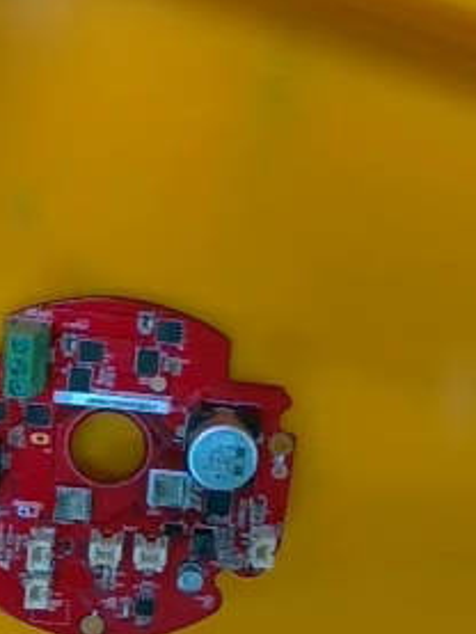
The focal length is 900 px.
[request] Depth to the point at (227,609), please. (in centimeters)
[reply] 24.8
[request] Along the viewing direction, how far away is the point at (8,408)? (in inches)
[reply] 8.4
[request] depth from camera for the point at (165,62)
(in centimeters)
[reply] 19.4
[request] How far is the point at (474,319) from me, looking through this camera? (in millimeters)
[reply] 218
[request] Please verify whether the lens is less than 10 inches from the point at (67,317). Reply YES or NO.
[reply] YES
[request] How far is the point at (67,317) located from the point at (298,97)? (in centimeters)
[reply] 7.2
